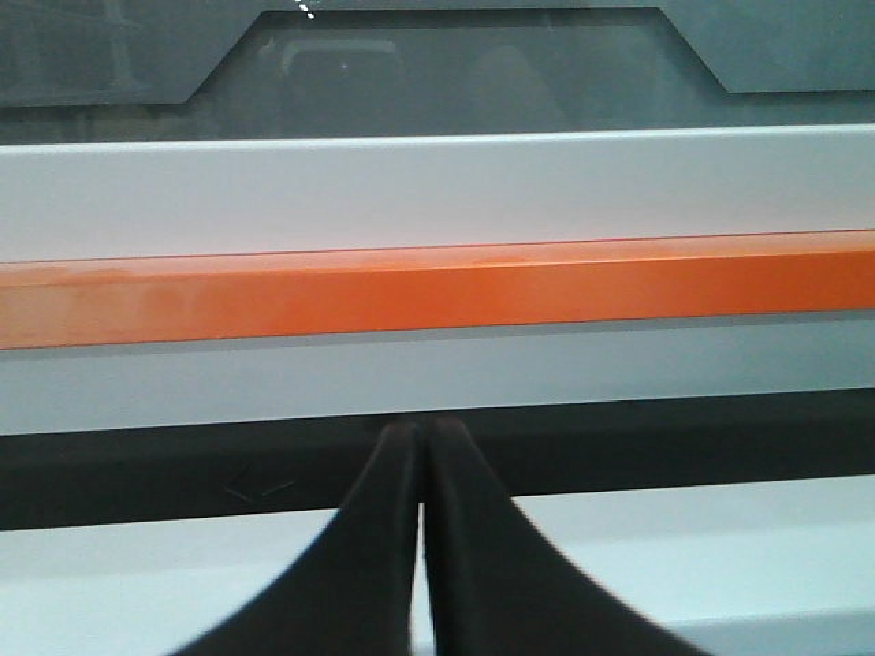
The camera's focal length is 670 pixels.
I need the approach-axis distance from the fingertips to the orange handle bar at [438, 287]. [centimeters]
The along-axis distance from the fingertips to the orange handle bar at [438, 287] works out to 9.7 cm.
